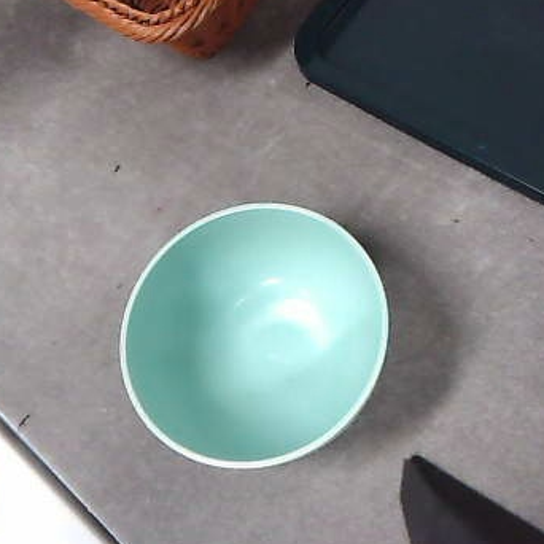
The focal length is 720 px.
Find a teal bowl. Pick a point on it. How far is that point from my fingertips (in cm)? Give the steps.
Where the fingertips would meet: pixel (201, 481), depth ≈ 12.3 cm
Teal bowl: pixel (255, 334), depth ≈ 36.2 cm
Forward = object depth - fingertip depth = 36.2 - 12.3 = 23.9 cm
Right of the fingertips ≈ 2.9 cm
Down from the fingertips ≈ -1.7 cm
Straight-line distance = √(forward² + right² + down²) = √(23.9² + 2.9² + (-1.7)²) = 24.1 cm
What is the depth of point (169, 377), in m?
0.34
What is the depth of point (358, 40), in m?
0.40
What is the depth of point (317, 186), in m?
0.38
